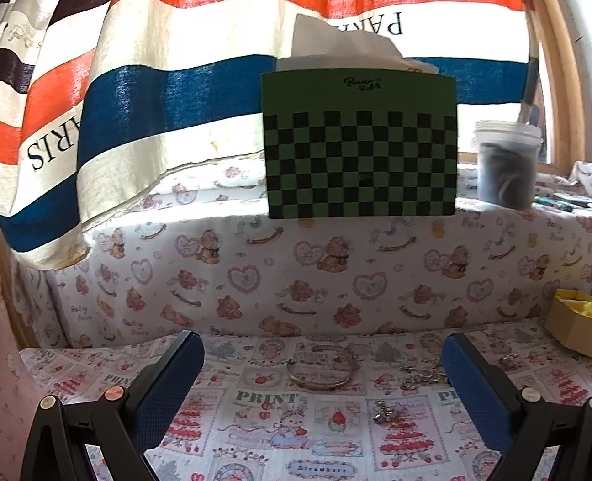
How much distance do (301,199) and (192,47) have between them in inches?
7.89

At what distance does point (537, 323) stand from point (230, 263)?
39.5 centimetres

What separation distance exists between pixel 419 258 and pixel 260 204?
183 mm

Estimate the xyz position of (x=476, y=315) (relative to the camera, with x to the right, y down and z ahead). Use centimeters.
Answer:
(21.8, 9.0, 28.1)

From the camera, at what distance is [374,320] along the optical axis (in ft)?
0.981

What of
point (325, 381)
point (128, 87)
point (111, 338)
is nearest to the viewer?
point (128, 87)

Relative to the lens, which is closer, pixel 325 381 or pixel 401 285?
pixel 325 381

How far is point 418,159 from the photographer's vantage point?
0.726 ft

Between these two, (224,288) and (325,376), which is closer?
(325,376)

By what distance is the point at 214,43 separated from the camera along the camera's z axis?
0.228 m

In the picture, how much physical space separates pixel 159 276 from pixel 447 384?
1.084 feet

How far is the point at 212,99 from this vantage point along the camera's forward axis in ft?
0.818

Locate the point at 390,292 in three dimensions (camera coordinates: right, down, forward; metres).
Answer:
(0.101, 0.056, 0.287)

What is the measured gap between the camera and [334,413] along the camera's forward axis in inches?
7.59

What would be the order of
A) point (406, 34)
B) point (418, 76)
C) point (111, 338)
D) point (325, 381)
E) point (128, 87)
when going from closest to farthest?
point (128, 87) < point (418, 76) < point (325, 381) < point (406, 34) < point (111, 338)

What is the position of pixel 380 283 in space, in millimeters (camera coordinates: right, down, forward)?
(89, 46, 283)

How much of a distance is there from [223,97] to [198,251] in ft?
0.536

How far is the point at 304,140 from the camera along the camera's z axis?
227mm

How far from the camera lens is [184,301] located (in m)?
0.315

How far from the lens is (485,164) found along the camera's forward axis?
0.277 m

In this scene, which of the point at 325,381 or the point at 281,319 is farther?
the point at 281,319

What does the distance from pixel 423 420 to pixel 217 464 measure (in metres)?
0.161

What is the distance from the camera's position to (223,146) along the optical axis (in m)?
0.268
